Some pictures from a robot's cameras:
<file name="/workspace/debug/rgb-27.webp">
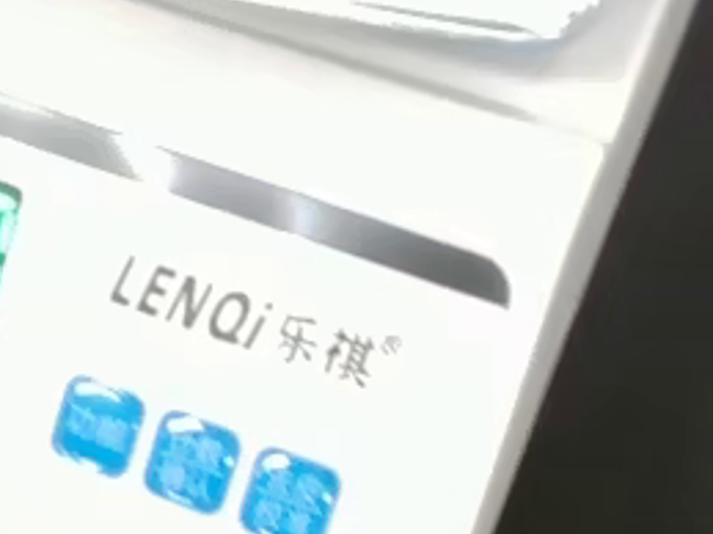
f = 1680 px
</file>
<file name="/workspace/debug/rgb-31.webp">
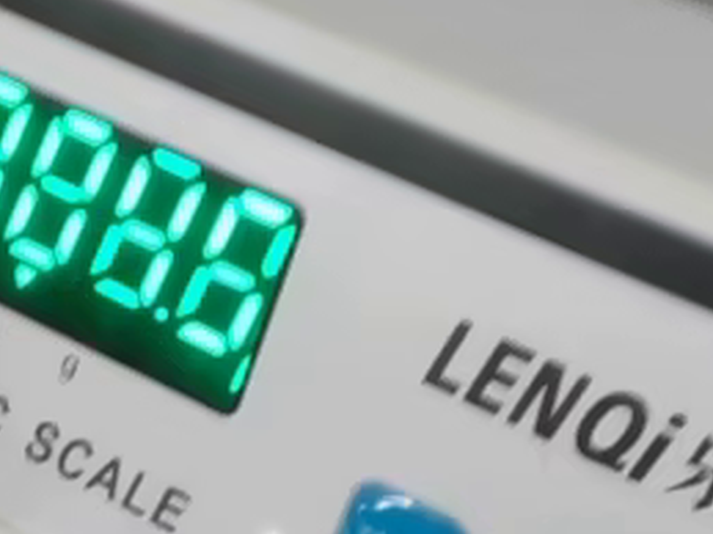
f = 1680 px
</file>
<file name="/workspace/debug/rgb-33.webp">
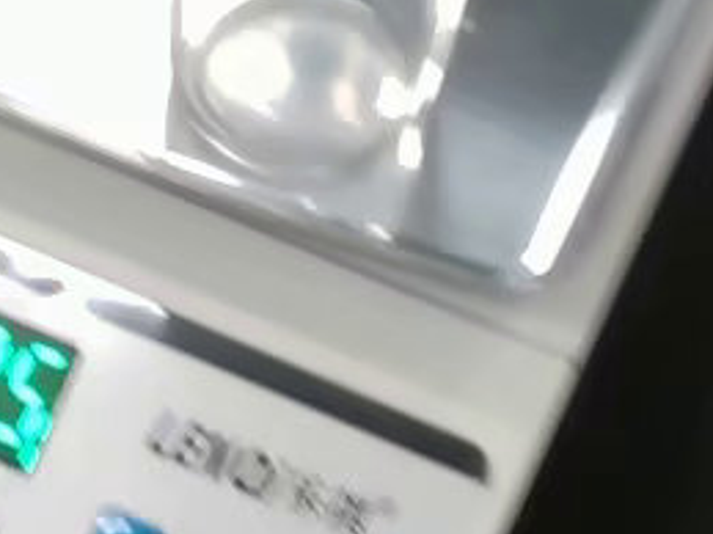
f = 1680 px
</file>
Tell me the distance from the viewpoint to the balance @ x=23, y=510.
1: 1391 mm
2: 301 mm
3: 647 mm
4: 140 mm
2

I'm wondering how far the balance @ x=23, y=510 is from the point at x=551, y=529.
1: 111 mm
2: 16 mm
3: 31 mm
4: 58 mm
1

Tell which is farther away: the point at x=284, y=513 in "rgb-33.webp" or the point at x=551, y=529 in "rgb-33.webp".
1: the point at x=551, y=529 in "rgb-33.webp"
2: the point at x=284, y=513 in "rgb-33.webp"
1

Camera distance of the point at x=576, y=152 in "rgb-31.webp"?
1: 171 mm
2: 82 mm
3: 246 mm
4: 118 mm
1

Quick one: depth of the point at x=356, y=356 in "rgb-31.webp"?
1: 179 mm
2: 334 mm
1

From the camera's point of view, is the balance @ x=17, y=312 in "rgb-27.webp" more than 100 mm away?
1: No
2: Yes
2

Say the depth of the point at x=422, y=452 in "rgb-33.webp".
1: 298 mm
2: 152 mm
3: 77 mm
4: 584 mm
1

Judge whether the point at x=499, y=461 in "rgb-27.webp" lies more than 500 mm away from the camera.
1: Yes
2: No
2

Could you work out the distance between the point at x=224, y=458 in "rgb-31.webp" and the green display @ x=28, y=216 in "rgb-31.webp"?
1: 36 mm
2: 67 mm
1

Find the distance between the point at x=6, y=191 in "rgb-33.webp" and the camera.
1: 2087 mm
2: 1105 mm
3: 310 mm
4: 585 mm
3

